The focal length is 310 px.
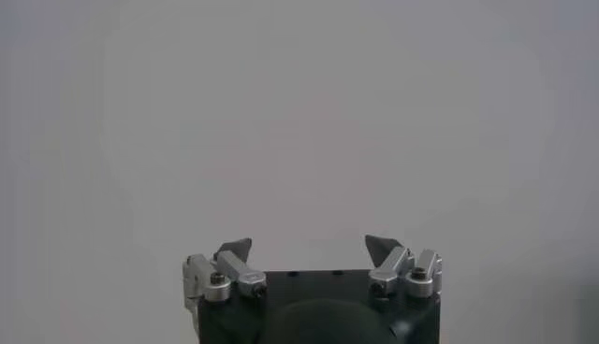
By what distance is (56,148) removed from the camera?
17.55 inches

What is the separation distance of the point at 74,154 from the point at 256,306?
0.448 m

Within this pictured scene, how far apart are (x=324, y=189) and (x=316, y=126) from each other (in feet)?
0.305

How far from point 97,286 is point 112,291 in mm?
23

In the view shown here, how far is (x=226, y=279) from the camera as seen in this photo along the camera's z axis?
0.149 metres

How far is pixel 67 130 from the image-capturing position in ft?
1.462

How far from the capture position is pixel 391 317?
13.0 cm

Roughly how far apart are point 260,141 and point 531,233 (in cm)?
43.6

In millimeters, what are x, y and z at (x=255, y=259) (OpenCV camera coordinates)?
(-67, 121, 455)

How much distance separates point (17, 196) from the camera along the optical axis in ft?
1.467

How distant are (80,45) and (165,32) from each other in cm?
12.4

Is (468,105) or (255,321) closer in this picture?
(255,321)

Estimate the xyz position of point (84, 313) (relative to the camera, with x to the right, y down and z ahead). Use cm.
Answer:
(-30.9, 19.4, 43.5)

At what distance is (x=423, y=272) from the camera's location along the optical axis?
0.151m

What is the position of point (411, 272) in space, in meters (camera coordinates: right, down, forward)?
(0.056, 0.048, 0.155)

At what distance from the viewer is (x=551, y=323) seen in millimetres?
475

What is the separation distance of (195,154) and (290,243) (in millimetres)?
191

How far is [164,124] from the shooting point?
44.9 centimetres

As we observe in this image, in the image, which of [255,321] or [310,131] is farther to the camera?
[310,131]

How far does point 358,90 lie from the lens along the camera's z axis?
1.500 ft
